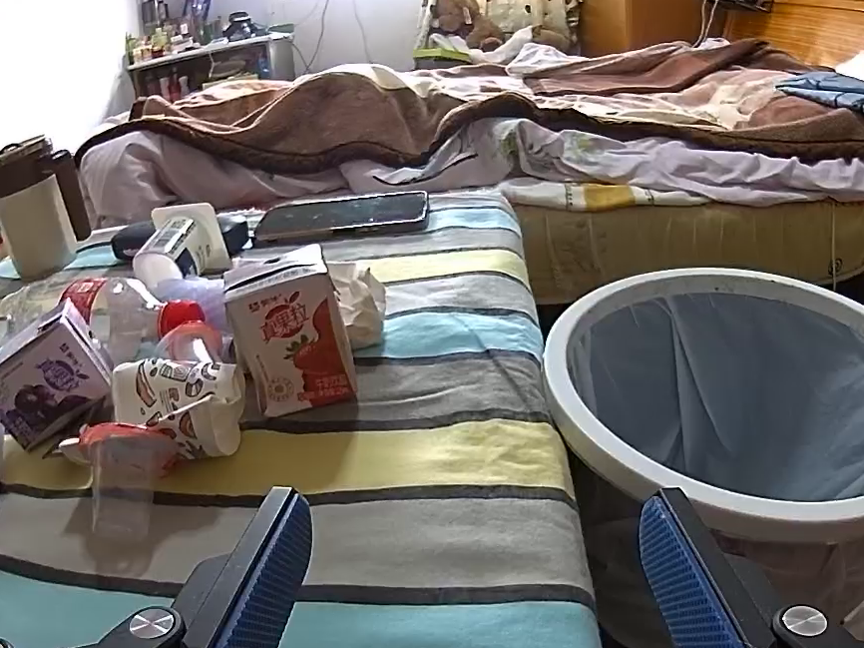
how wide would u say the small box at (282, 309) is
I'd estimate 52 millimeters.

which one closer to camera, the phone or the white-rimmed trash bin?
I'd say the white-rimmed trash bin.

